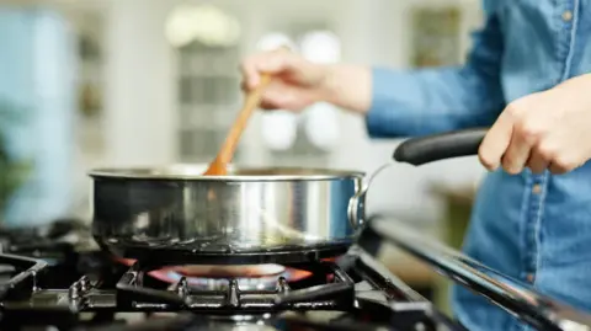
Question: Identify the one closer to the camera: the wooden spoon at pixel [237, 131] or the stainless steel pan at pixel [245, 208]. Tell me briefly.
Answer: Closer: the stainless steel pan

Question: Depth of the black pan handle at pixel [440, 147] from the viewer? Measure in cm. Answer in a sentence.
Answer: I'd say 97.7 cm.

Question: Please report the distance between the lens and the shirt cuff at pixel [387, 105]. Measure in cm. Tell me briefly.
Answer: 128.1 cm from the camera.

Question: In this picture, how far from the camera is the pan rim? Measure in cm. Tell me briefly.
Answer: Depth: 124.2 cm.

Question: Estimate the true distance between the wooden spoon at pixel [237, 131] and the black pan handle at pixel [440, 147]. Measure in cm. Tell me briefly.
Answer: ~25.2 cm

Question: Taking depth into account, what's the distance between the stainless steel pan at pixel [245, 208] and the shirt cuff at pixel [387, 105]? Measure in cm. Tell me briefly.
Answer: 37.3 cm

